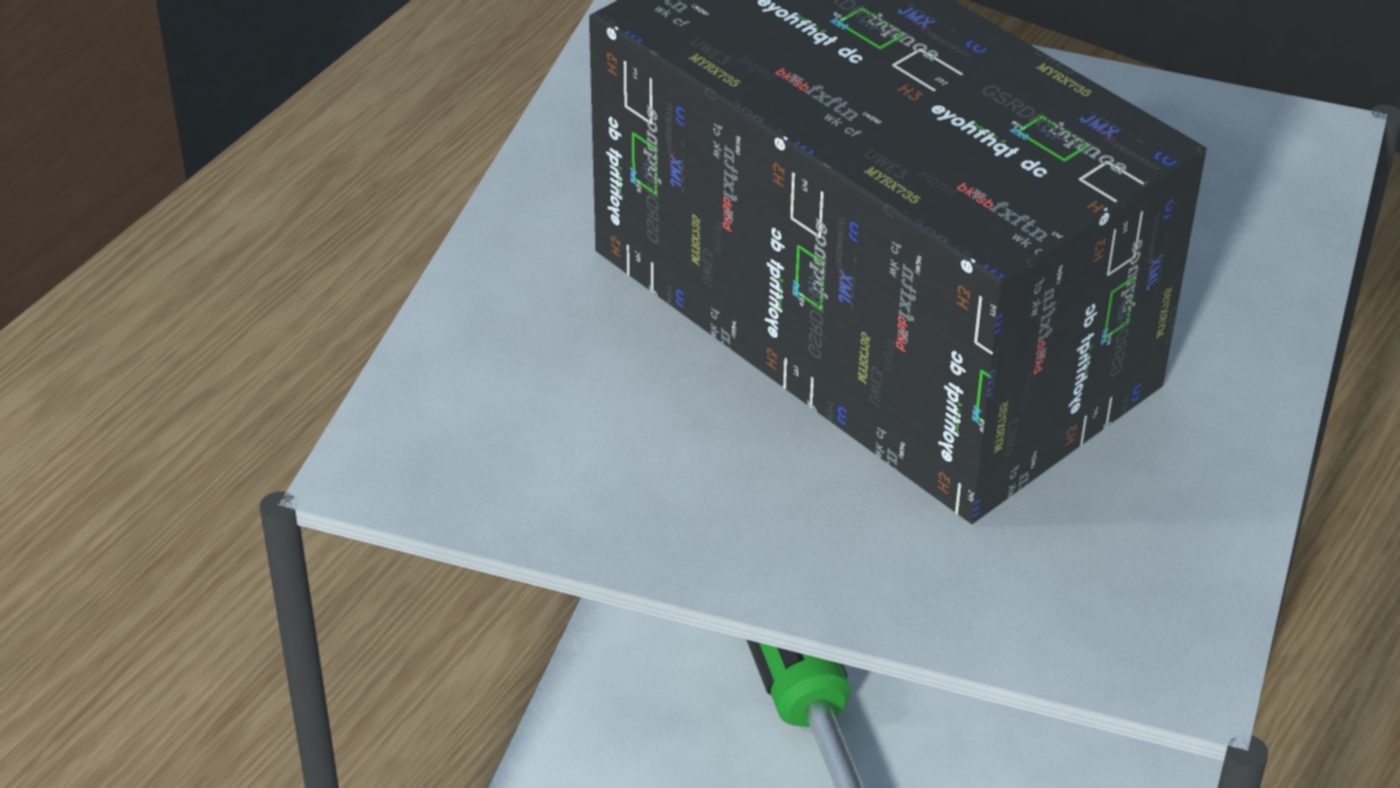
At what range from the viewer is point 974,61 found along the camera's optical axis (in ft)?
1.869

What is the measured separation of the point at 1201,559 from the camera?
0.559 meters

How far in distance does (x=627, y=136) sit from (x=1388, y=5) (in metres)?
0.500

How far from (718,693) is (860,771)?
0.054m

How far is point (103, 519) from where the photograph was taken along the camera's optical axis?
0.879 m

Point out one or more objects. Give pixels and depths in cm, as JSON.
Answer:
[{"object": "box", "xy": [897, 221], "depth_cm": 53.2}]

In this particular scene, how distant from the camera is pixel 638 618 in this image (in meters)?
0.841

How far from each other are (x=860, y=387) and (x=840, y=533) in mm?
34

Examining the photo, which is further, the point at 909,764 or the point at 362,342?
the point at 362,342

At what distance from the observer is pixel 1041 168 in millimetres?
542

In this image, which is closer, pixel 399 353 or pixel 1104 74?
pixel 399 353

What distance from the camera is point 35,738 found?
80.9 centimetres

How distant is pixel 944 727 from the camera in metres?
0.809

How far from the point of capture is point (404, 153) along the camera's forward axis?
1028 millimetres

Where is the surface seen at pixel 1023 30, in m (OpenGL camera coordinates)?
(0.139, 0.157, -1.093)

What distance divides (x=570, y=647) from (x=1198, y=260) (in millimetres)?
285

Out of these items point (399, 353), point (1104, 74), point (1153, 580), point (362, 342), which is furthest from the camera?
point (362, 342)

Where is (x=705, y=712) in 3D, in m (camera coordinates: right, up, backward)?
(0.002, -0.102, -0.812)
